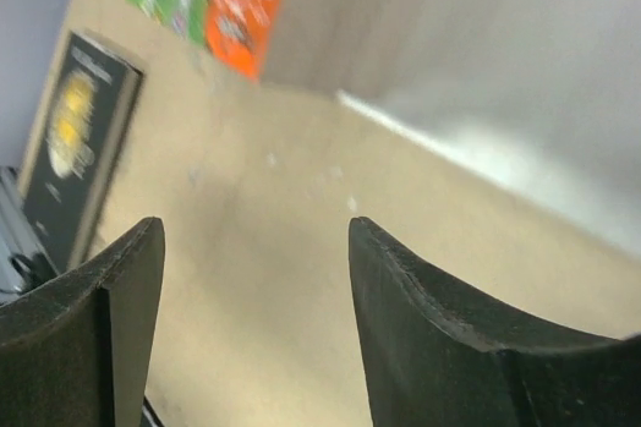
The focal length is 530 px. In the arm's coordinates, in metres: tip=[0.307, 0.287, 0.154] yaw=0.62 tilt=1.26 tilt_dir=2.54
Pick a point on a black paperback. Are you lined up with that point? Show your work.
Black paperback: pixel (78, 142)
Spot straight below the gripper: (482, 251)
Error right in the picture ≈ -0.385 m
Error up in the picture ≈ 0.124 m
Picture right, in the arm's axes = (cos(yaw), sin(yaw)) = (cos(0.62), sin(0.62)) = (0.814, 0.581)
Picture up, in the arm's axes = (-sin(yaw), cos(yaw)) = (-0.581, 0.814)
Move = error right × picture right + error up × picture up = -0.385 × (0.814, 0.581) + 0.124 × (-0.581, 0.814) = (-0.385, -0.123) m
New position = tip + move = (0.307, 0.287) + (-0.385, -0.123) = (-0.078, 0.164) m
Length of the move = √((-0.385)² + (-0.123)²) = 0.404 m
Lined up (within 0.02 m)? 0.404 ≥ 0.02, so no
